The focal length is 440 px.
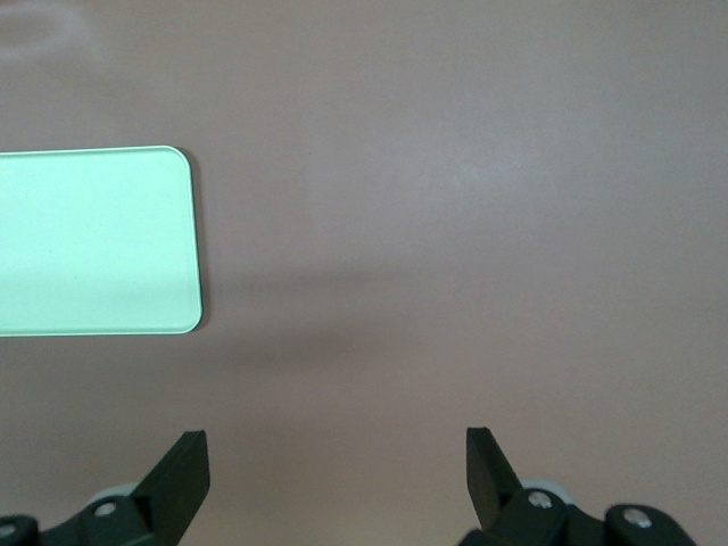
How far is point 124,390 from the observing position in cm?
66.5

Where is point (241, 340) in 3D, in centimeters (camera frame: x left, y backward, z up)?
(18.2, -64.2, -9.6)

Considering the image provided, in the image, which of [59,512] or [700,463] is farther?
[59,512]

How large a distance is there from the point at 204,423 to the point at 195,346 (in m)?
0.12

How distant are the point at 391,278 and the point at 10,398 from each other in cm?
62.2

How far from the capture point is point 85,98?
60.6 cm

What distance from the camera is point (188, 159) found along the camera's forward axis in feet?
2.00

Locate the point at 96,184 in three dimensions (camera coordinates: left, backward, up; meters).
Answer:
(0.385, -0.620, 0.128)

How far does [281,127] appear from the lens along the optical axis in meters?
0.60

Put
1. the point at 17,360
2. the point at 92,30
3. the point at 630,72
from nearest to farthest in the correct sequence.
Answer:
the point at 630,72
the point at 92,30
the point at 17,360

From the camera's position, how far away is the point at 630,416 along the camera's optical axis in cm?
62.0

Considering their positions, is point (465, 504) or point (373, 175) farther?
point (465, 504)

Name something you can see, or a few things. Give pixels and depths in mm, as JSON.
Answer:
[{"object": "rectangular light-green tray", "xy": [97, 241], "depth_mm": 631}]

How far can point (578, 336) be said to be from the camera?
1.998ft

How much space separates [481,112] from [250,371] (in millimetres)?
485

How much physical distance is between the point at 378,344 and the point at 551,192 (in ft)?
1.03

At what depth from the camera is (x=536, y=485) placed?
0.64m

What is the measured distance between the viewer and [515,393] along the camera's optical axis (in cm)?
62.6
